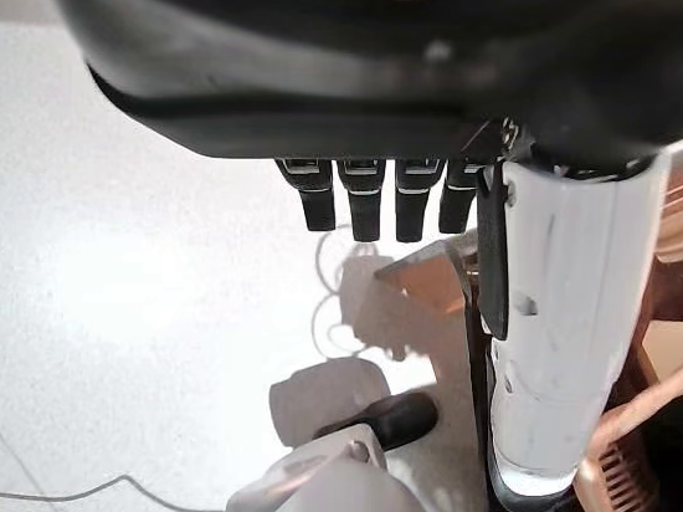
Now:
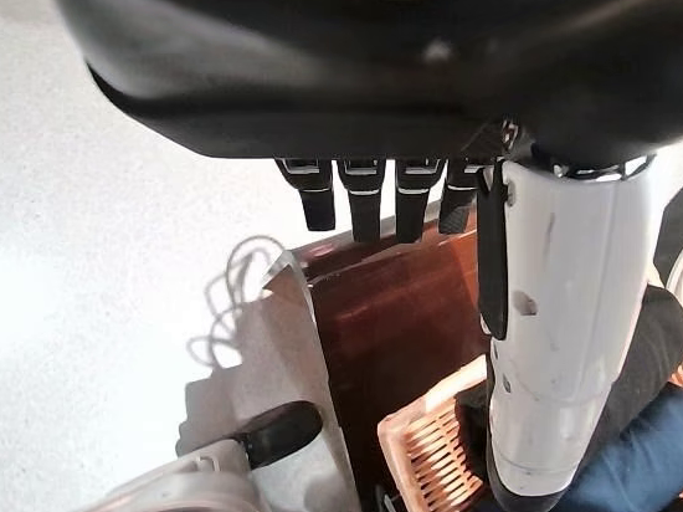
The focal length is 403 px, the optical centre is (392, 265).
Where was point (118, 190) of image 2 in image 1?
[250, 187]
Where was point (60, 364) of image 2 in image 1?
[207, 344]
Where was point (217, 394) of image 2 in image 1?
[338, 377]
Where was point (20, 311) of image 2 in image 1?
[175, 296]
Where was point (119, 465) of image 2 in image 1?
[256, 438]
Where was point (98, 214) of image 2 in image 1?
[234, 209]
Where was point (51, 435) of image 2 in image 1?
[201, 407]
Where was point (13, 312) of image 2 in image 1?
[169, 297]
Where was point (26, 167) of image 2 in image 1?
[176, 169]
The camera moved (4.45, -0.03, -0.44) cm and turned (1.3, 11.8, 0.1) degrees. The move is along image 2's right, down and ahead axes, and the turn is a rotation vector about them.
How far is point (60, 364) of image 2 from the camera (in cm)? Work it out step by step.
In image 1: (207, 344)
Lens distortion: small
Corrected for the turn = (207, 344) rotated by (-1.3, -11.8, -0.1) degrees = (93, 365)
Disparity in x = 93 - 60 = 33 px
Pixels from centre = 93 - 392 = -299 px
Depth = (focal length · move right - pixels from centre · move ahead) / disparity = (403 · 4.45 - (-299) · (-0.44)) / 33 = (1793.35 - 131.56) / 33 = 1661.79 / 33 = 50.4 cm
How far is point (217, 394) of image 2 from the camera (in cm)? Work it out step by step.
In image 1: (338, 377)
Lens distortion: small
Corrected for the turn = (338, 377) rotated by (-1.3, -11.8, -0.1) degrees = (249, 393)
Disparity in x = 249 - 217 = 32 px
Pixels from centre = 249 - 392 = -143 px
Depth = (focal length · move right - pixels from centre · move ahead) / disparity = (403 · 4.45 - (-143) · (-0.44)) / 32 = (1793.35 - 62.92) / 32 = 1730.43 / 32 = 54.1 cm
